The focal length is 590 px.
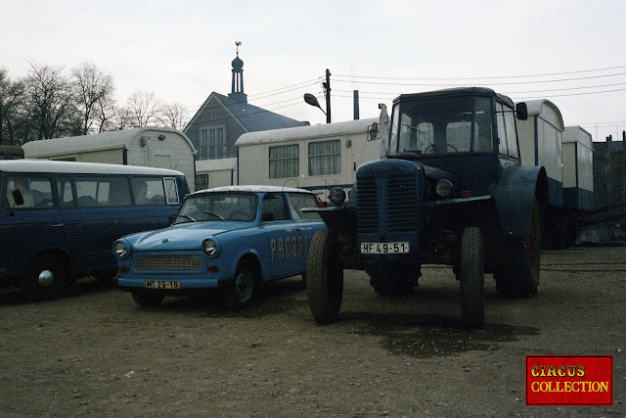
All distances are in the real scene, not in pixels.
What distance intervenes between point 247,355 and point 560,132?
13337mm

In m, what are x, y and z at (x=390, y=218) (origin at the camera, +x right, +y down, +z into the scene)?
(0.82, 0.10, 6.17)

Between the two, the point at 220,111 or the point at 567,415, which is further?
the point at 220,111

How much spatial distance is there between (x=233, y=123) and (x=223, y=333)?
3982cm

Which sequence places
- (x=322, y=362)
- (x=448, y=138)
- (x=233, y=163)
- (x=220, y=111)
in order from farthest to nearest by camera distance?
1. (x=220, y=111)
2. (x=233, y=163)
3. (x=448, y=138)
4. (x=322, y=362)

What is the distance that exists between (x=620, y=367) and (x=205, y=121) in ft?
145

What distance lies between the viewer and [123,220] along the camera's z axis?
9.96 meters

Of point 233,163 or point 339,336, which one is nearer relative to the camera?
point 339,336

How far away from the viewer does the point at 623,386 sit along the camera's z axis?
406 centimetres

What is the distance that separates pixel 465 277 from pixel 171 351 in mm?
2923

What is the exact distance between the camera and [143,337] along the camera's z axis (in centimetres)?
610

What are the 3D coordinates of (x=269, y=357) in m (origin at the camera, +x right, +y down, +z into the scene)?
(-0.38, 1.30, 5.12)

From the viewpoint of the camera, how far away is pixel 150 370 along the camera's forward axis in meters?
4.80

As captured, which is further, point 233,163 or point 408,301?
point 233,163

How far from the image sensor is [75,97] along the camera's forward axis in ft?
159

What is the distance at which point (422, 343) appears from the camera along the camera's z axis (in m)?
5.51

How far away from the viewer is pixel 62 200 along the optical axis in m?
9.05

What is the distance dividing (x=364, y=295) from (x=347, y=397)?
4834mm

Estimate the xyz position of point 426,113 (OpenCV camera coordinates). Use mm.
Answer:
(1474, -1240, 7578)

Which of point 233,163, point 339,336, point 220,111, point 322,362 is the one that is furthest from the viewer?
point 220,111

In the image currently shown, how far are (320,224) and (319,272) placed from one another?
3.38m

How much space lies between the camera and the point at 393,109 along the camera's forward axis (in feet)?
25.8

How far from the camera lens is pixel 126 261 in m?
7.62
